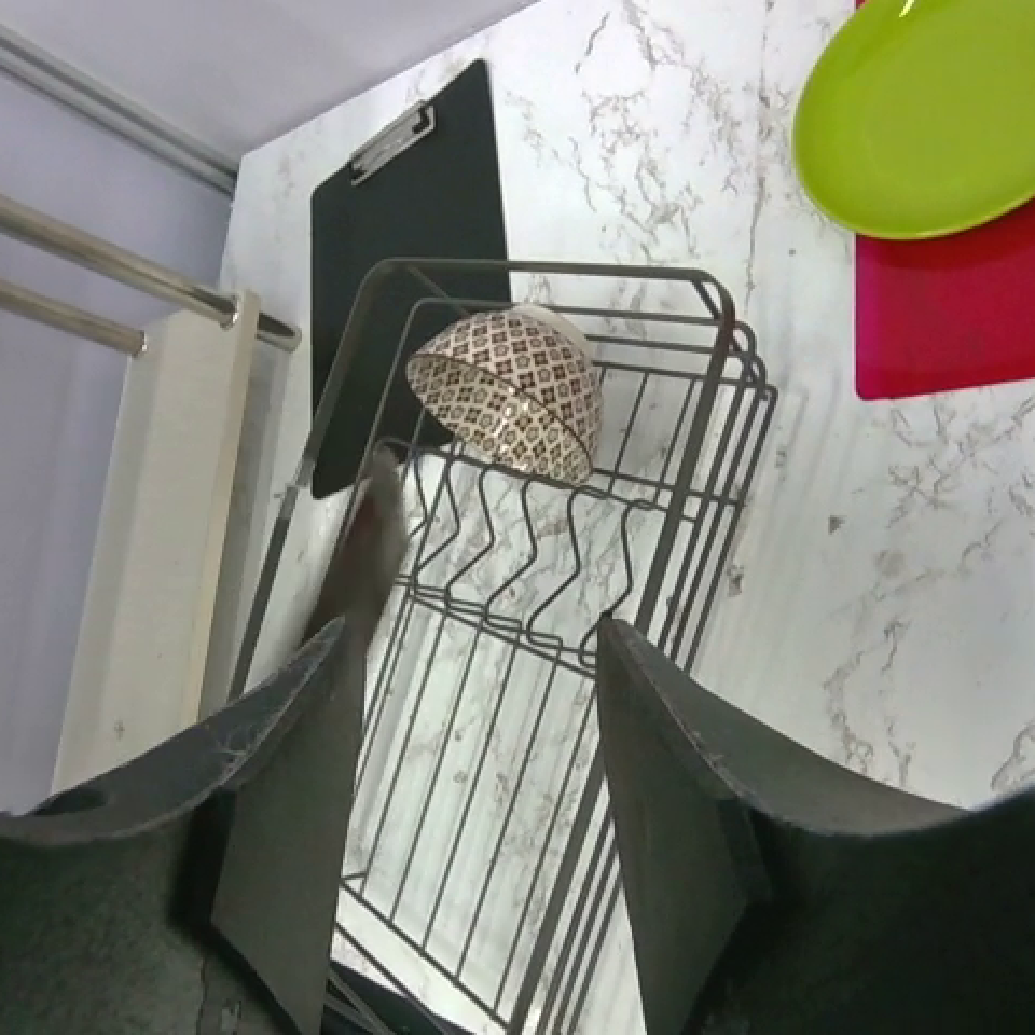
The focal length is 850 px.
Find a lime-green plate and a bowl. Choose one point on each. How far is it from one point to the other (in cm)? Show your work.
Lime-green plate: pixel (947, 108), depth ~ 40.2 cm
Bowl: pixel (505, 378), depth ~ 40.2 cm
Difference across the image ~ 25.0 cm
Depth difference = 40.2 - 40.2 = 0.0 cm
Distance = sqrt(difference across the image**2 + depth difference**2) = sqrt(25.0**2 + 0.0**2) = 25.0 cm
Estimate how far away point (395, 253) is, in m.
0.677
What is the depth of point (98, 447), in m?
0.814
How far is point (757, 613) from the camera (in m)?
0.422
